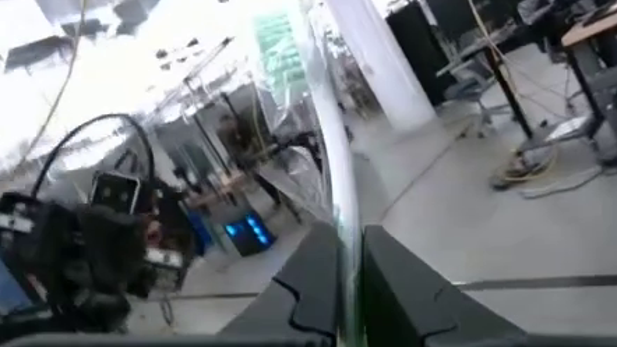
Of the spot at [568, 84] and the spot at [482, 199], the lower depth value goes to the spot at [482, 199].
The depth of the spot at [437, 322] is 0.06 m.
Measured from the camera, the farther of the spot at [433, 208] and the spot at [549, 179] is the spot at [433, 208].
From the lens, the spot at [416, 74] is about 6.52 m away.
